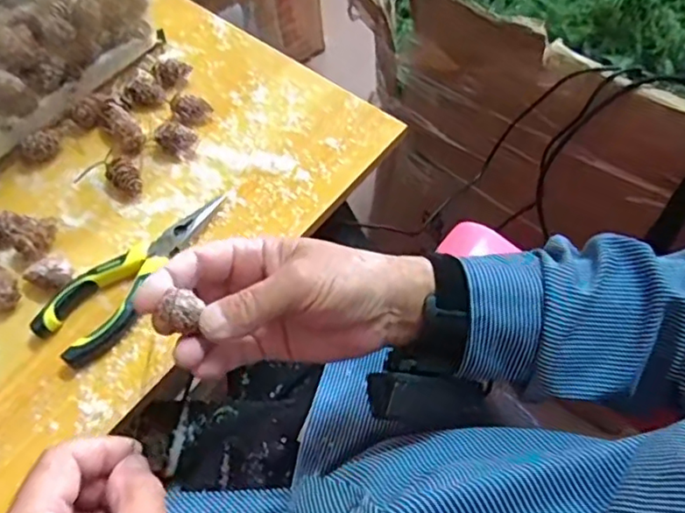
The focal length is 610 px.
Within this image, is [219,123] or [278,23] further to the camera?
[278,23]

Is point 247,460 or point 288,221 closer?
point 247,460

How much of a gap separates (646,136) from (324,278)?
387 mm

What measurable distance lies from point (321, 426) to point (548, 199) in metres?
0.366

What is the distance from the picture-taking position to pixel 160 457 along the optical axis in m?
0.489

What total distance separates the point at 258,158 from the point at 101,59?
0.160 metres

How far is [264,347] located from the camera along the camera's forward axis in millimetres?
366

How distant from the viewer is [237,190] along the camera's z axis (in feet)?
1.600

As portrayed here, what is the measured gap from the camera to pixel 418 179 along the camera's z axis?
2.672 feet

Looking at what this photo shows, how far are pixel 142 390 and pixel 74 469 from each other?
12.6cm

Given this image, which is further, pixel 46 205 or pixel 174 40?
pixel 174 40

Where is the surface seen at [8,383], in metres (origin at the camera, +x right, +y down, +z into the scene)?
(-0.226, 0.086, 0.410)

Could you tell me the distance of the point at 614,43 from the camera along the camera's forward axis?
2.483 feet

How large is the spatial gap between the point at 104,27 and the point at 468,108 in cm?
37.7

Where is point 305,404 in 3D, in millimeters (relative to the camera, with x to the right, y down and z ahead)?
(-29, 116, 478)

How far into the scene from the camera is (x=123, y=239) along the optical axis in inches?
18.30

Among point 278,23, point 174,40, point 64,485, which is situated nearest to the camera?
point 64,485

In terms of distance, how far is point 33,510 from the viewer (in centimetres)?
25.7

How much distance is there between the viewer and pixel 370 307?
34.1 centimetres

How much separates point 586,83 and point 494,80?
0.310ft

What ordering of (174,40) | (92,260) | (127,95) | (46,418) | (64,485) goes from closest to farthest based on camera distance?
1. (64,485)
2. (46,418)
3. (92,260)
4. (127,95)
5. (174,40)

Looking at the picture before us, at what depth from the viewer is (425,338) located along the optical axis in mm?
383

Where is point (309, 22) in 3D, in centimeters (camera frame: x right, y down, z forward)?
(-6.3, -44.7, 115.6)
